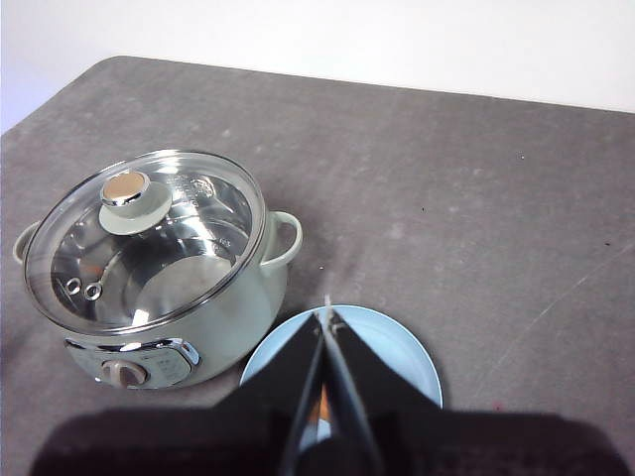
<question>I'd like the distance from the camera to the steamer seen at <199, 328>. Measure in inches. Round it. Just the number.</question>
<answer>16</answer>
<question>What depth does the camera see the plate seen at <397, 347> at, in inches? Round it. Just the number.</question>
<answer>19</answer>
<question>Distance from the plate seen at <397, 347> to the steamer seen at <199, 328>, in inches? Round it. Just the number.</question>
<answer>8</answer>
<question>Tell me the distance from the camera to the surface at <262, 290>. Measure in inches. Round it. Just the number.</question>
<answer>18</answer>
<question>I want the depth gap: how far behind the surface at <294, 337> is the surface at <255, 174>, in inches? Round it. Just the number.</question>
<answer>23</answer>
